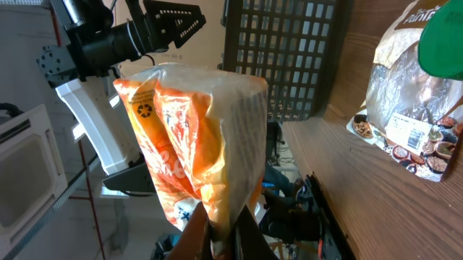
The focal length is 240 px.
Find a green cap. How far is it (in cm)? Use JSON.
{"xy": [441, 40], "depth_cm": 19.9}
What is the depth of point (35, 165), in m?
2.874
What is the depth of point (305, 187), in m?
0.617
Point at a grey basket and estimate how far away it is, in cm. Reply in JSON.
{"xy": [285, 33], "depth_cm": 51.1}
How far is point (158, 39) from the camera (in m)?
0.342
